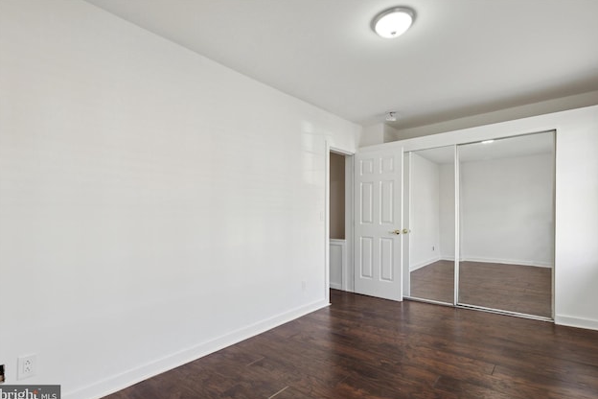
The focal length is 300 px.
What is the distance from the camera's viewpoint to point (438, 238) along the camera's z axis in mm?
4272

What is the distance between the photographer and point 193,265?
8.33 feet

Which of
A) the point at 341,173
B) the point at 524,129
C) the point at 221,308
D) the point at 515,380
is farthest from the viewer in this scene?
the point at 341,173

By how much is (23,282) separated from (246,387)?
1.52 metres

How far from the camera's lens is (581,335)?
2911 millimetres

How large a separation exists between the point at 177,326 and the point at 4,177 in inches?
59.8

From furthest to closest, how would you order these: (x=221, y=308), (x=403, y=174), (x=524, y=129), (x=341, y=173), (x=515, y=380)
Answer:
(x=341, y=173), (x=403, y=174), (x=524, y=129), (x=221, y=308), (x=515, y=380)

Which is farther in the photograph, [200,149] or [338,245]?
[338,245]

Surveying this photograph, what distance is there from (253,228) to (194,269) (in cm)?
73

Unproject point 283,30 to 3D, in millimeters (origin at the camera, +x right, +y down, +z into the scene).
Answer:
(-121, -1296, 2303)

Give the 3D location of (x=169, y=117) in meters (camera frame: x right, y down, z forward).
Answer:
(-1.05, -0.66, 2.42)

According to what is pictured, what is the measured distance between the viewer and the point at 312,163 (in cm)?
384

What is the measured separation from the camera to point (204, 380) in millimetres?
2171

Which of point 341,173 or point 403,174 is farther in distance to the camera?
point 341,173

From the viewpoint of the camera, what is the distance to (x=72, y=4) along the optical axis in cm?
194

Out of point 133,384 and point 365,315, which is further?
point 365,315

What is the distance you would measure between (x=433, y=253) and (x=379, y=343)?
6.70 ft

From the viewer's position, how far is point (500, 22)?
2.20 m

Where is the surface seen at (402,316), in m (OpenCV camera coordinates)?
(1.23, 1.38, 3.51)

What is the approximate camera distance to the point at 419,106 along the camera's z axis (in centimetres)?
395

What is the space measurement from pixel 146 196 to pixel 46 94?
0.84 meters

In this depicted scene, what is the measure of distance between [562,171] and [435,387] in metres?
2.78

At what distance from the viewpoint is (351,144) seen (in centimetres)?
454
